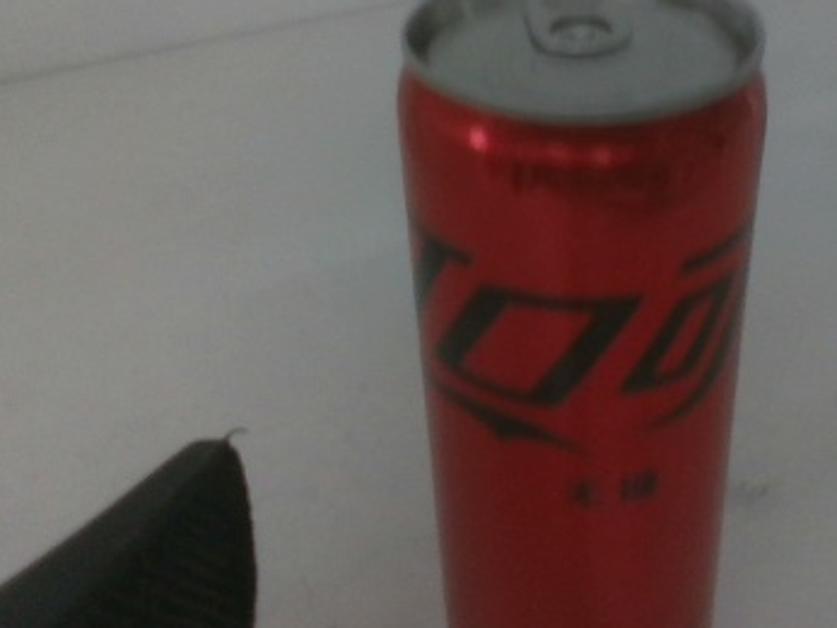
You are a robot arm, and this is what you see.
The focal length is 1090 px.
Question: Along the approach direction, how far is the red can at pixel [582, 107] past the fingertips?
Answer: Approximately 4.2 cm.

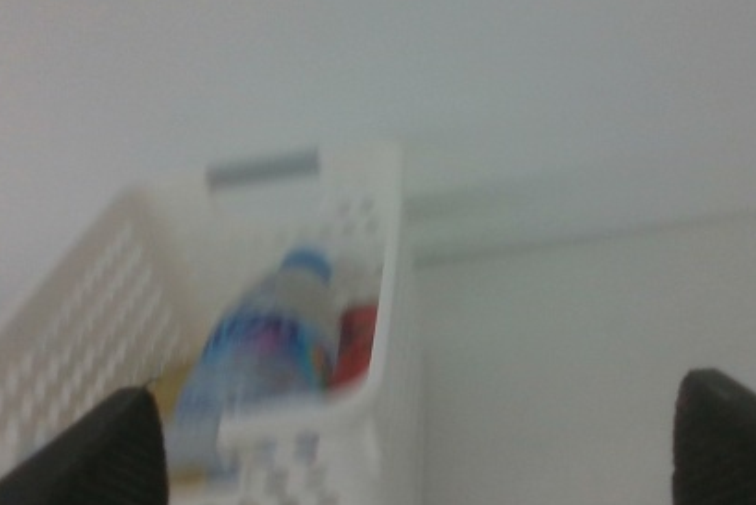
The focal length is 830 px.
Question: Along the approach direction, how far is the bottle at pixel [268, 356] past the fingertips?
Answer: Approximately 25.0 cm.

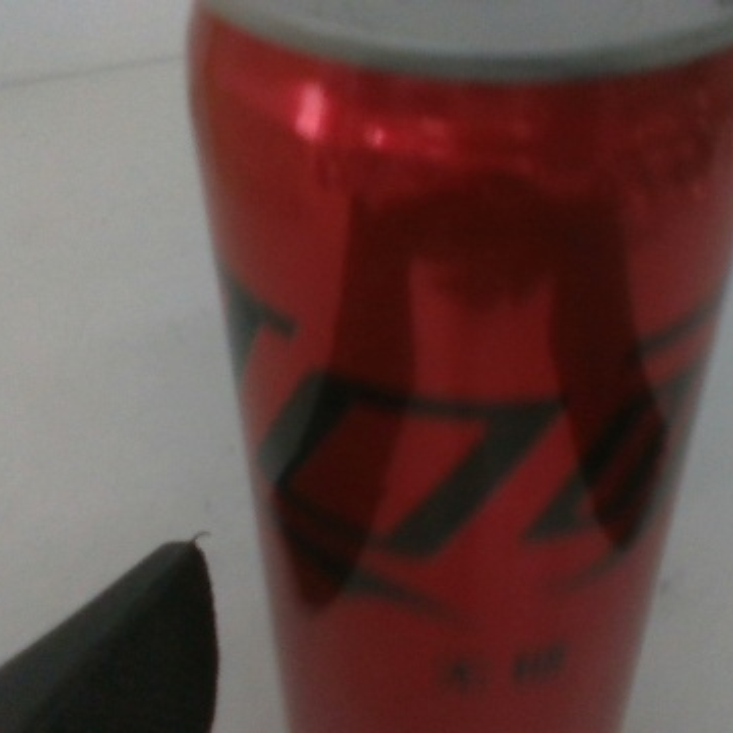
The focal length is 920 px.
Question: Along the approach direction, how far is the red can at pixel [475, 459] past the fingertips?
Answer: Approximately 11.8 cm.

